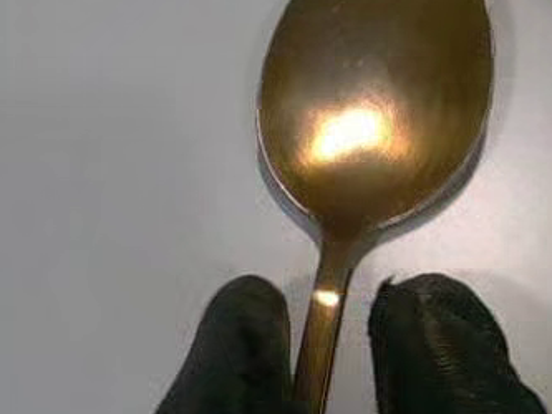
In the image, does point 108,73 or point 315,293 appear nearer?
point 315,293

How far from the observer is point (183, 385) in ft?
0.247

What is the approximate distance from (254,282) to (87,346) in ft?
0.117

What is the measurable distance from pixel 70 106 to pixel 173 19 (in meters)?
0.029

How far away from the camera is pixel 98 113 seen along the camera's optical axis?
13.9 cm

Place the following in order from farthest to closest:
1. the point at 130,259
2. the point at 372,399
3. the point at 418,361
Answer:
1. the point at 130,259
2. the point at 372,399
3. the point at 418,361

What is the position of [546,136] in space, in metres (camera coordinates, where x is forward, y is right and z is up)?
(0.117, 0.047, 0.012)

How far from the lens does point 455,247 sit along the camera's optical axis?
4.37 inches

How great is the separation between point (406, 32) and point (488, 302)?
0.048 metres

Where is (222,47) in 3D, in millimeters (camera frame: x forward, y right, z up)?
(139, -11, 33)

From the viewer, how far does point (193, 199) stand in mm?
127

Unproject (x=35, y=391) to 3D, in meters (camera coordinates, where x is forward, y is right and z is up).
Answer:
(0.117, -0.042, -0.032)

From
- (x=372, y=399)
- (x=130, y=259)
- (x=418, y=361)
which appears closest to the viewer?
(x=418, y=361)

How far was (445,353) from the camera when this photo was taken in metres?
0.075

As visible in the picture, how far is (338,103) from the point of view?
0.378 feet

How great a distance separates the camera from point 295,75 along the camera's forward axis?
0.390 feet

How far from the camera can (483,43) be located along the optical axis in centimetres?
11.7

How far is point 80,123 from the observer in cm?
13.9

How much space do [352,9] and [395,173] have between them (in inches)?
1.20

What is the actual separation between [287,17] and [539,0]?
1.89 inches

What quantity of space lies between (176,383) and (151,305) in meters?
0.043
